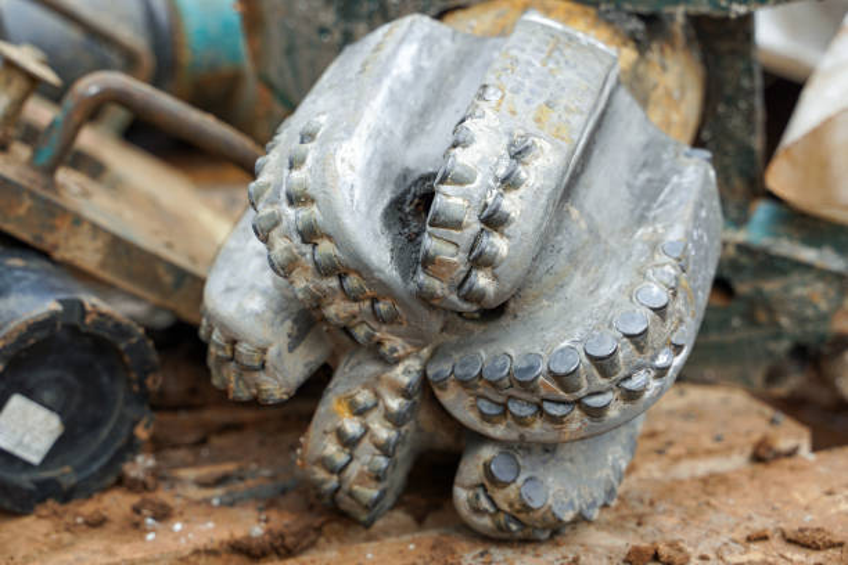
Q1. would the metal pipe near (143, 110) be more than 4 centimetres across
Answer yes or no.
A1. No.

